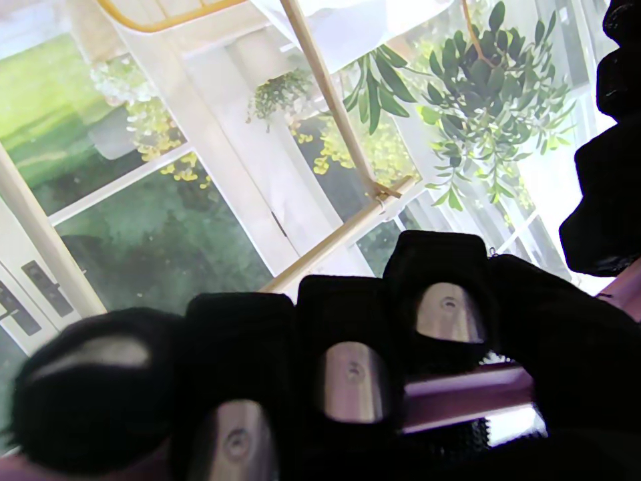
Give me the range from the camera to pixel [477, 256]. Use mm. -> About 96 millimeters.
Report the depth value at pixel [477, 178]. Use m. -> Estimated at 0.662 meters.
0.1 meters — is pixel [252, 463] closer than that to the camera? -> Yep
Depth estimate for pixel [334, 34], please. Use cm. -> Approximately 56.5 centimeters.
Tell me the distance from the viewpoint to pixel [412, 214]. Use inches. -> Estimated at 24.0 inches.
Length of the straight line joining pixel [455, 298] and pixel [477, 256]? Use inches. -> Best guess: 0.6 inches.
